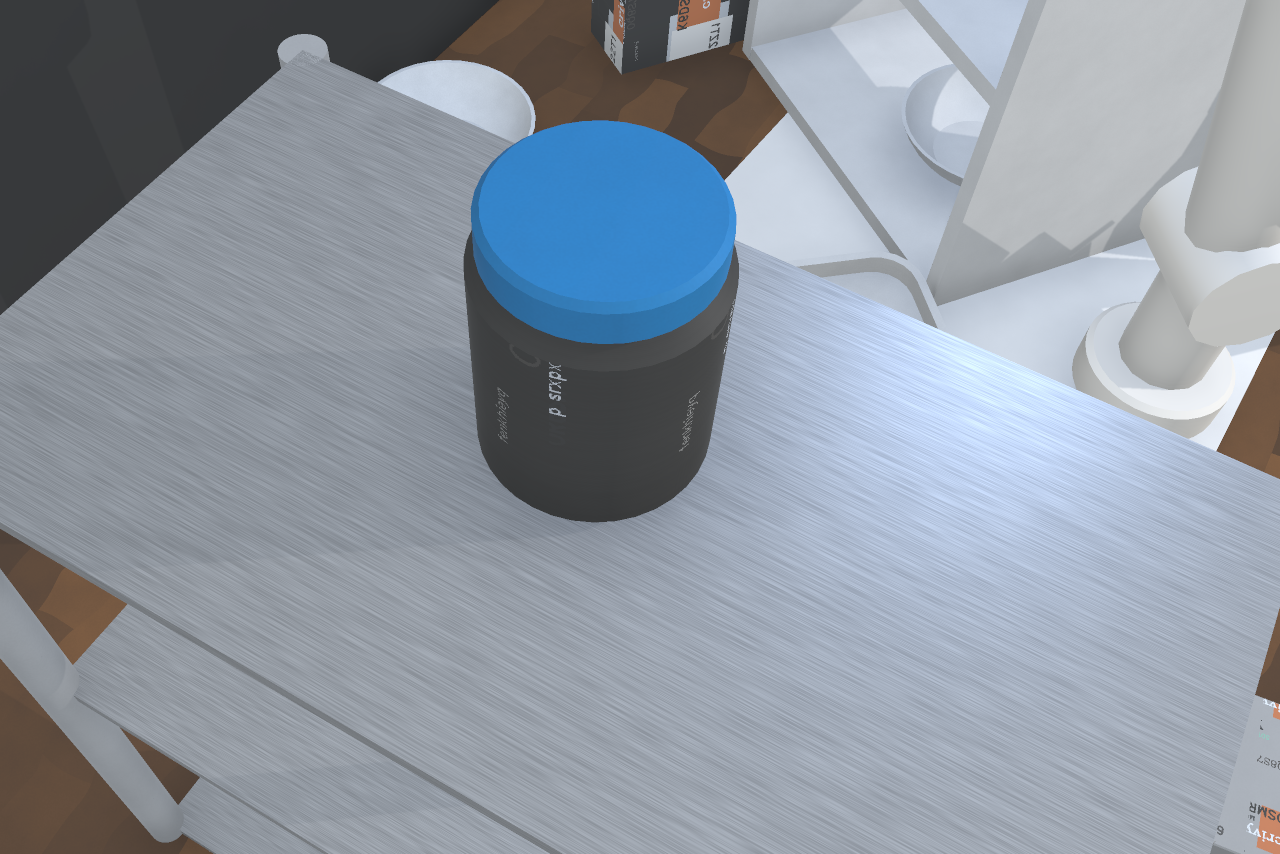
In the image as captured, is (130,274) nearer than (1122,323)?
Yes

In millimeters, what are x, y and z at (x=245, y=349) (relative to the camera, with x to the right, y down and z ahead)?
(-125, -24, 399)

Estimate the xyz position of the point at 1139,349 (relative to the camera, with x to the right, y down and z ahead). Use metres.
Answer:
(0.326, -0.051, 0.825)

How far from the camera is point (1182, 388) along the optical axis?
32.81 inches

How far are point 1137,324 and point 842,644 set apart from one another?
1.826 ft

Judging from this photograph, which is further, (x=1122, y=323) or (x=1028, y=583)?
(x=1122, y=323)

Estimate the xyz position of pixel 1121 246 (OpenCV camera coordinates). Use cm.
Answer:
(36.4, -13.6, 95.4)

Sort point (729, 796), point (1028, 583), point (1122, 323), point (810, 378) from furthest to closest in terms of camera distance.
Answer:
point (1122, 323) → point (810, 378) → point (1028, 583) → point (729, 796)

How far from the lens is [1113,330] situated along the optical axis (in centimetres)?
86.0

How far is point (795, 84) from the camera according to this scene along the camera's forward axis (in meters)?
1.019

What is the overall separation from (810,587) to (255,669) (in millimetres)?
155

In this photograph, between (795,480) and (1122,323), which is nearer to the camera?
(795,480)

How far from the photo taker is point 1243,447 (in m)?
0.854

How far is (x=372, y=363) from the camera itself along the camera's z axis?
0.398 metres

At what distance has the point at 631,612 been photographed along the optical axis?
354mm

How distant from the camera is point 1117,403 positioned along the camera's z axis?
32.86 inches

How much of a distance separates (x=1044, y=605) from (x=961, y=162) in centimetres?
67.4

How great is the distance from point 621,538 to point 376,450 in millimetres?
79

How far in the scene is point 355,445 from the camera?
38.1 centimetres

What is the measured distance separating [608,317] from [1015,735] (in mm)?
160

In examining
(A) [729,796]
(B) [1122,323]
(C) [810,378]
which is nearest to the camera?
(A) [729,796]

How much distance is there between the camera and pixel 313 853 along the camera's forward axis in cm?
66.1

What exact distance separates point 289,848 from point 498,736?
1.272 ft
